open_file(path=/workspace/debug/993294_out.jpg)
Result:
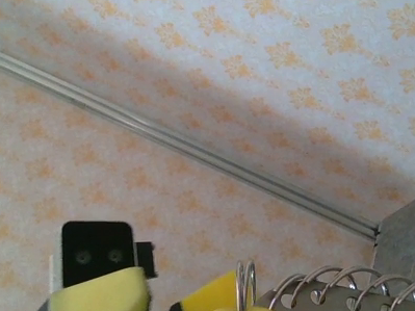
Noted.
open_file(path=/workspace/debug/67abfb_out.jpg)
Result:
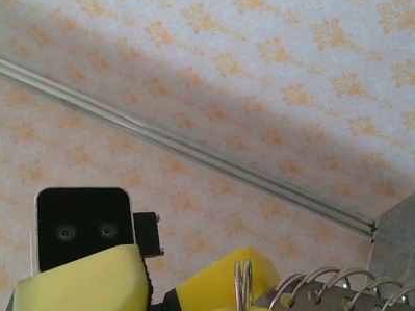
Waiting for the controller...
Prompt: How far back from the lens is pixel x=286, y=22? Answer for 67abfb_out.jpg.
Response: 56.3 cm

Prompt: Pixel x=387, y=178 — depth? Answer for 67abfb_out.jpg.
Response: 75.0 cm

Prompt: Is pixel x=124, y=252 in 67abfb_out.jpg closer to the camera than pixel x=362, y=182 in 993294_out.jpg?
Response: Yes

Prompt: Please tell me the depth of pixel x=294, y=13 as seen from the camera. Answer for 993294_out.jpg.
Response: 55.4 cm

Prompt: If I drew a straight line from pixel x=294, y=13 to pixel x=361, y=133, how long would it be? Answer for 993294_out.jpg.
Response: 25.2 cm

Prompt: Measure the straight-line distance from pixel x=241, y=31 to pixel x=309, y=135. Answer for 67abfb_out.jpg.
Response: 24.0 cm

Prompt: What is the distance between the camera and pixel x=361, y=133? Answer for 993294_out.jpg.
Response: 68.5 cm

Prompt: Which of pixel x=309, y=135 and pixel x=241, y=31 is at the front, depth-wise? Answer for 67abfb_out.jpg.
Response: Pixel x=241, y=31

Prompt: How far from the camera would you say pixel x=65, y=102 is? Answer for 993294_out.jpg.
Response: 96.2 cm

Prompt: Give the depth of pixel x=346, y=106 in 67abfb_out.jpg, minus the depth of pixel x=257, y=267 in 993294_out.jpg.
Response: -20.1 cm

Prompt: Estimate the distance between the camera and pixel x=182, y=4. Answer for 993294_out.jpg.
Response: 63.0 cm

